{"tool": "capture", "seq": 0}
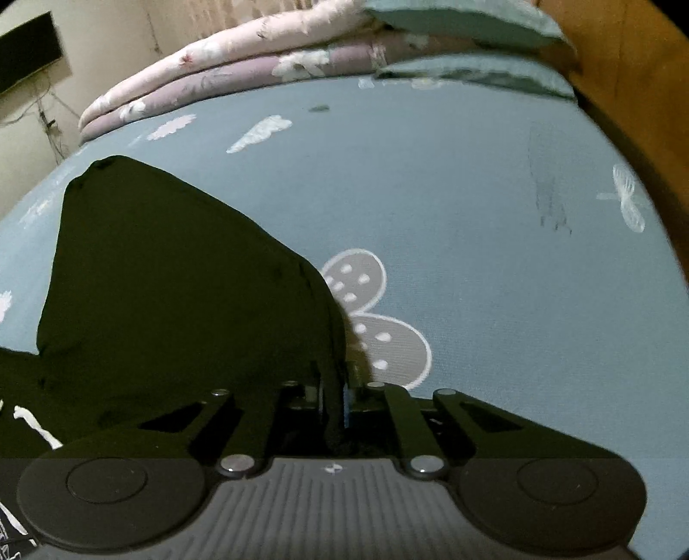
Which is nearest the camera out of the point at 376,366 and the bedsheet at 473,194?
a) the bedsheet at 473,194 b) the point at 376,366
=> b
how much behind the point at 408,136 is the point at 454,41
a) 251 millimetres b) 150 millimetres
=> b
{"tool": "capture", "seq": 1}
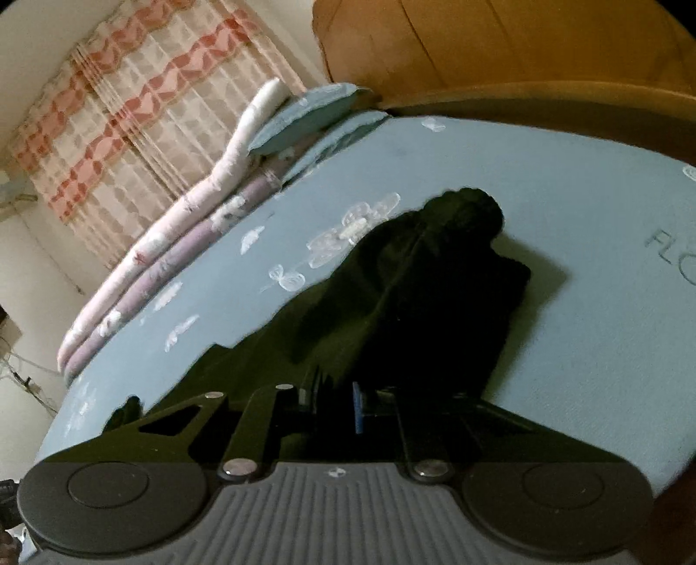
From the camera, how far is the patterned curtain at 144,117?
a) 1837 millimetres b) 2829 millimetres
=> a
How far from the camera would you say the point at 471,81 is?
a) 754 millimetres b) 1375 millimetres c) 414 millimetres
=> c
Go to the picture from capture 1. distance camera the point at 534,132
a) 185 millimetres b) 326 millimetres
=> b
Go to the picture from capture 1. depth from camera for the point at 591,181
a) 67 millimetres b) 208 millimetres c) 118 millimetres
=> b
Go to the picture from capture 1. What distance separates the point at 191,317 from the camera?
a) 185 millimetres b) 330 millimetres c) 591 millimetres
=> c
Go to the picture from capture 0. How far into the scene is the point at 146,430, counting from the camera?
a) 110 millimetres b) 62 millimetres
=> b
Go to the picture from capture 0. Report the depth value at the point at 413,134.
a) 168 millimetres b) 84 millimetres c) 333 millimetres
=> c
